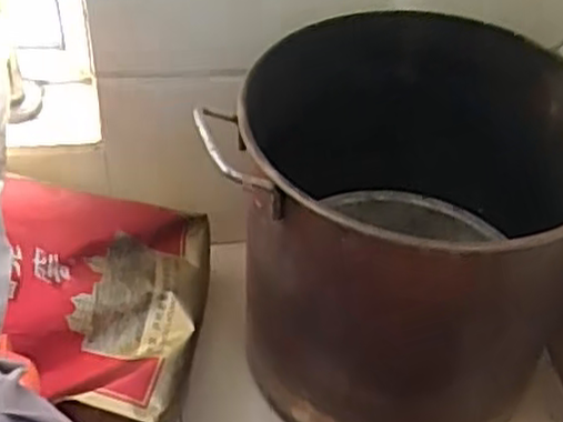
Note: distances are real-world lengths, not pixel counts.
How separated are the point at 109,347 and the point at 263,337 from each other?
14.6 cm

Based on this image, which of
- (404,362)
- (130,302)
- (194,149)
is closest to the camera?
(404,362)

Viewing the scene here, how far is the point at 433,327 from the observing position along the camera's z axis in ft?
2.12

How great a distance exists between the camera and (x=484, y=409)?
73.9 cm

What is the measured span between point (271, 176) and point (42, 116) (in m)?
0.44

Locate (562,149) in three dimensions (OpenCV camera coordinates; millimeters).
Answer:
(302, -66, 834)

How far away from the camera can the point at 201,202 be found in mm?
930

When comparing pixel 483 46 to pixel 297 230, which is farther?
pixel 483 46

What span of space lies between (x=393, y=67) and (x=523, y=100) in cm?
14.3

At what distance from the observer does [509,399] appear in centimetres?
73.9

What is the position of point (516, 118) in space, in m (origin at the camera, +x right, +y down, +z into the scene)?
(0.255, -0.100, 0.843)

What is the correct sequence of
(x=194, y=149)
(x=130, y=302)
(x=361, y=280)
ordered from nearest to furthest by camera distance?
(x=361, y=280) → (x=130, y=302) → (x=194, y=149)

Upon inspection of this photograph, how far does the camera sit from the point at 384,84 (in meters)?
0.83

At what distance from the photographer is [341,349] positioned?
26.77 inches

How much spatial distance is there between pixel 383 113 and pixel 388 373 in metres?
0.30

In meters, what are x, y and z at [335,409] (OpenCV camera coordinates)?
(0.052, 0.188, 0.739)

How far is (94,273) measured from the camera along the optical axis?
0.76 m

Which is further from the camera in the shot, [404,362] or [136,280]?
[136,280]

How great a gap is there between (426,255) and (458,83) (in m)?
0.33

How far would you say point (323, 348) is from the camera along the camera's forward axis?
69.9 cm

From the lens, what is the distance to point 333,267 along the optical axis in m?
0.62

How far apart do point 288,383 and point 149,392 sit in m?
0.14

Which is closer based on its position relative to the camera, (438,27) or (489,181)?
(438,27)
